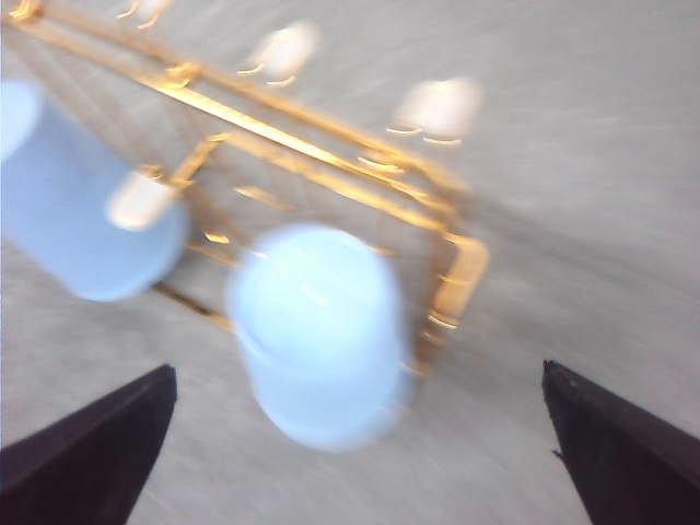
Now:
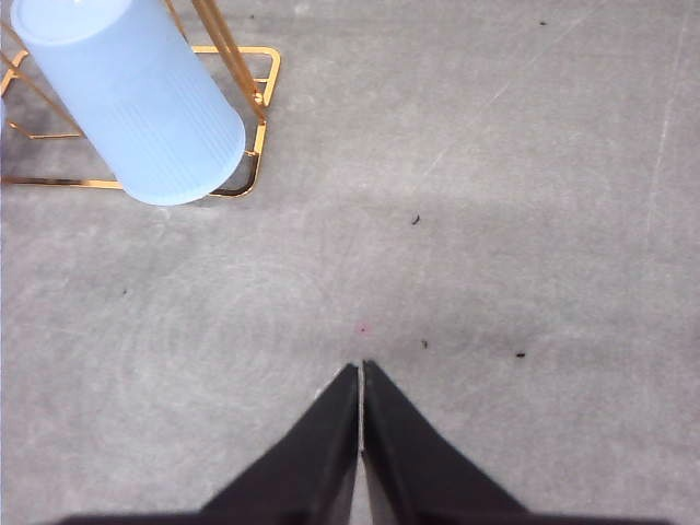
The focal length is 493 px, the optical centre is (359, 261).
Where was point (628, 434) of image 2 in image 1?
out of view
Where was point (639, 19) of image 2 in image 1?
out of view
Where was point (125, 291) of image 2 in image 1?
[224, 475]
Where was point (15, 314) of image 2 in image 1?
hidden
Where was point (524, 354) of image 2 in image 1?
out of view
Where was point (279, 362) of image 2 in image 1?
out of view
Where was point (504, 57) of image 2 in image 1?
out of view
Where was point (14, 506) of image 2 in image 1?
out of view
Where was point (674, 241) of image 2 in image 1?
out of view
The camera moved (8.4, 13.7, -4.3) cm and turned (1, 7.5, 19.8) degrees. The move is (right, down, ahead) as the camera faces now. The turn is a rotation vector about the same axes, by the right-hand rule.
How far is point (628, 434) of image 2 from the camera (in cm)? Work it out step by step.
In image 1: out of view, so can't triangulate
Estimated depth ≈ 25.6 cm
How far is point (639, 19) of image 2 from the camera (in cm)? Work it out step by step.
In image 1: out of view, so can't triangulate
Estimated depth ≈ 35.3 cm
